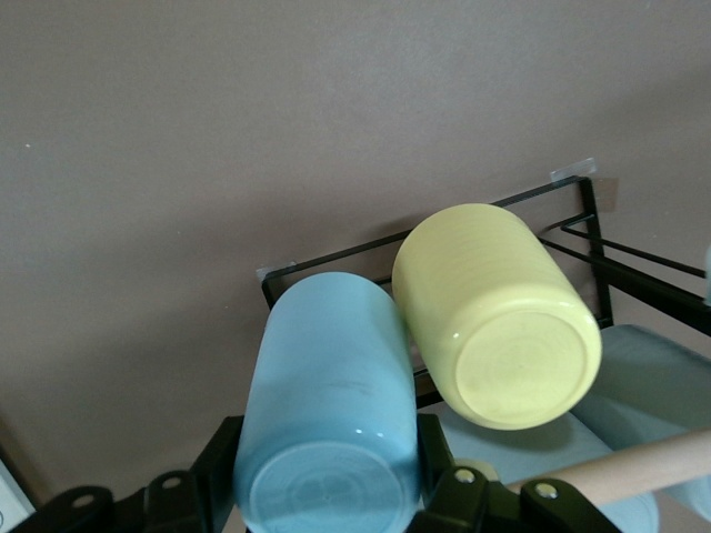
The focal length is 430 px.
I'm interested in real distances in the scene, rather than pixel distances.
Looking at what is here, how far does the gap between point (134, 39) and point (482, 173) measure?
22.8cm

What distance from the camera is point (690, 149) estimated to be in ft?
0.952

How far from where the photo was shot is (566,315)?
0.455 ft

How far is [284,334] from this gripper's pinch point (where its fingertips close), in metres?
0.042

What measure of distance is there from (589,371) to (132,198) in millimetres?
271

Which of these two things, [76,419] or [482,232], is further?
[76,419]

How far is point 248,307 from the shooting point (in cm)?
30.1

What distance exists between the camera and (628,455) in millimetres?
145

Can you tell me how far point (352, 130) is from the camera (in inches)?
10.73

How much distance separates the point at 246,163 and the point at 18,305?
184 mm

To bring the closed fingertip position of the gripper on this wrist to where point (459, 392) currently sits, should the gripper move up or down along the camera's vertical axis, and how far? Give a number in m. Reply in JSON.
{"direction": "up", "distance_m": 0.020}

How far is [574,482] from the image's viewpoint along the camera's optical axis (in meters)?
0.142

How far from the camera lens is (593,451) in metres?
0.183

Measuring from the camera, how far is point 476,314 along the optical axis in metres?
0.142

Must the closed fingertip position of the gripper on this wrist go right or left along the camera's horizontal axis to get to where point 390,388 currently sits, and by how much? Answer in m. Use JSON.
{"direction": "right", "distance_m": 0.021}

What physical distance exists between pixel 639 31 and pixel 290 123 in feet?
0.741

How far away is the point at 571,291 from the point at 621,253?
0.649 feet

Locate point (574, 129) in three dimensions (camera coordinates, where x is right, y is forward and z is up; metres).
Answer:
(0.142, 0.282, 0.094)

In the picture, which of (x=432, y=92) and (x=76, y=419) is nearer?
(x=432, y=92)

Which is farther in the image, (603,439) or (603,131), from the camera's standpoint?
(603,131)

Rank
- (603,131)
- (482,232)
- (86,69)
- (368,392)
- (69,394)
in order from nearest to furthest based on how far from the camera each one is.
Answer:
(368,392), (482,232), (86,69), (603,131), (69,394)

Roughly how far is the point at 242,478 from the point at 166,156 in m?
0.214

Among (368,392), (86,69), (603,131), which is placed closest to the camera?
(368,392)

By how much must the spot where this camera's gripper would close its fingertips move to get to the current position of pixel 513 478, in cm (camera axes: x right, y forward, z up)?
(7.6, 1.6, -2.5)

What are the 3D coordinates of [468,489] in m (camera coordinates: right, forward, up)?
(0.027, 0.107, -0.055)

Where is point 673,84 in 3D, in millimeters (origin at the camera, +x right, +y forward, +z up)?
(205, 278, 121)

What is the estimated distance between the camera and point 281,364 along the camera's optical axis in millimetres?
154
